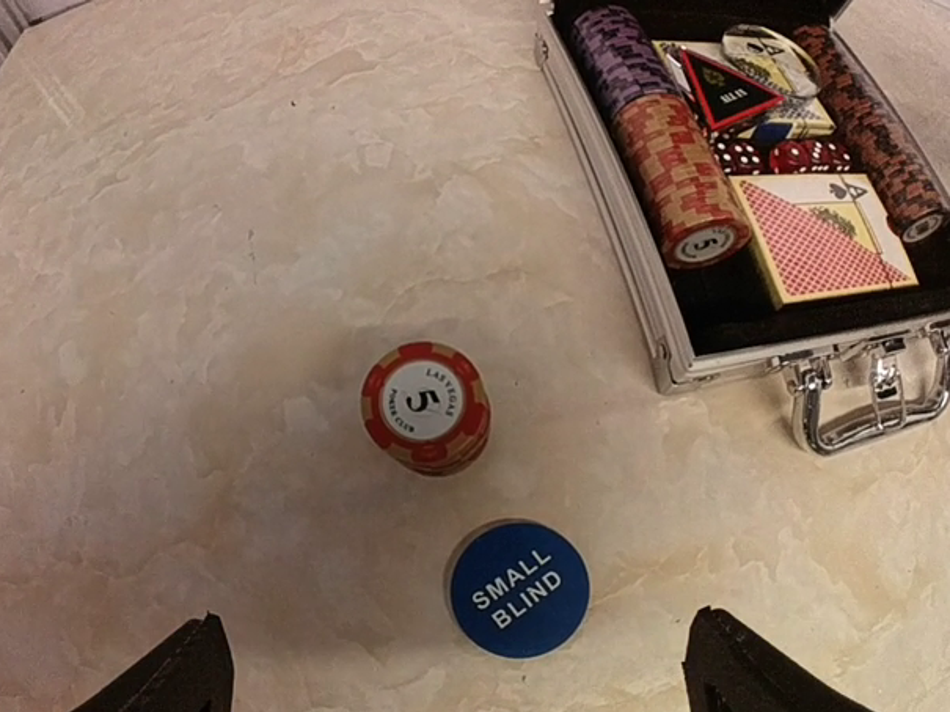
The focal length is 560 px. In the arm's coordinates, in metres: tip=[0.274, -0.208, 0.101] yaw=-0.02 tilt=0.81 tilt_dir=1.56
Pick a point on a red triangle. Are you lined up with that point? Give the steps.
Red triangle: pixel (752, 98)
Going straight down, the gripper lands at: (458, 617)
Error right in the image ≈ 0.149 m
Error up in the image ≈ 0.215 m
Image right, in the arm's axes = (cos(yaw), sin(yaw)) = (cos(-0.02), sin(-0.02)) = (1.000, -0.020)
Image up, in the arm's axes = (-sin(yaw), cos(yaw)) = (0.020, 1.000)
Move = error right · image right + error up · image up = 0.149 · (1.000, -0.020) + 0.215 · (0.020, 1.000) = (0.153, 0.212) m
New position = tip + move = (0.274, -0.208) + (0.153, 0.212) = (0.427, 0.004) m
Length of the move = √(0.153² + 0.212²) = 0.261 m
Lined up (within 0.02 m)? 0.261 ≥ 0.02, so no
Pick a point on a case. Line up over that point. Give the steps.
Case: pixel (710, 330)
Going straight down, the gripper lands at: (458, 617)
Error right in the image ≈ 0.090 m
Error up in the image ≈ 0.091 m
Image right, in the arm's axes = (cos(yaw), sin(yaw)) = (cos(-0.02), sin(-0.02)) = (1.000, -0.020)
Image up, in the arm's axes = (-sin(yaw), cos(yaw)) = (0.020, 1.000)
Move = error right · image right + error up · image up = 0.090 · (1.000, -0.020) + 0.091 · (0.020, 1.000) = (0.092, 0.089) m
New position = tip + move = (0.274, -0.208) + (0.092, 0.089) = (0.366, -0.119) m
Length of the move = √(0.092² + 0.089²) = 0.128 m
Lined up before the move (within 0.02 m)? 0.128 ≥ 0.02, so no
